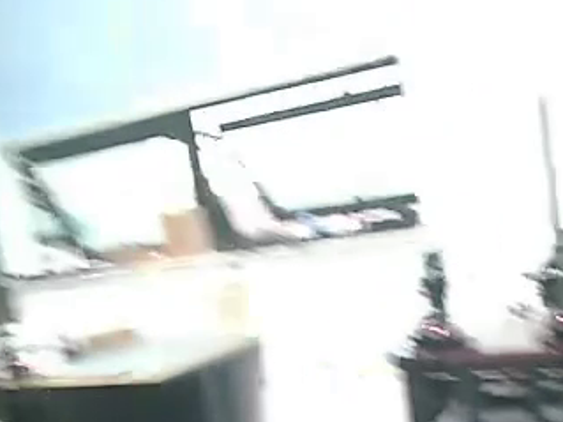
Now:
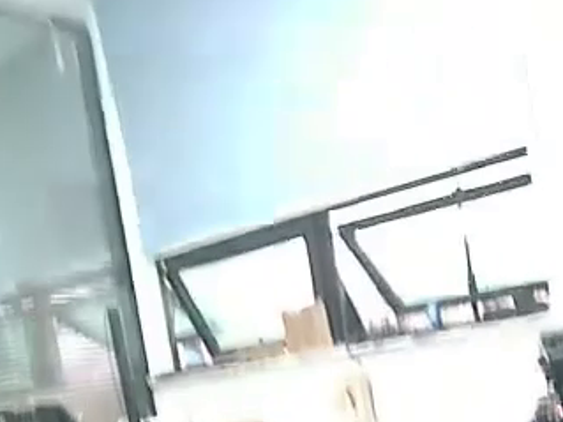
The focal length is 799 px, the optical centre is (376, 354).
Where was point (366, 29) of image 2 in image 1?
out of view
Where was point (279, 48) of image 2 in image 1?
out of view
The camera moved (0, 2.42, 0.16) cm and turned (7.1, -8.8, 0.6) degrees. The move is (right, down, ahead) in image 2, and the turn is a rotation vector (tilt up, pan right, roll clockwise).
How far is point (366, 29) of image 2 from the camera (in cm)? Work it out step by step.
Same point in image 1: out of view, so can't triangulate
Depth by eye ≈ 227.0 cm
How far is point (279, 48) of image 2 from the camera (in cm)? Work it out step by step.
Same point in image 1: out of view, so can't triangulate
Depth by eye ≈ 247.5 cm
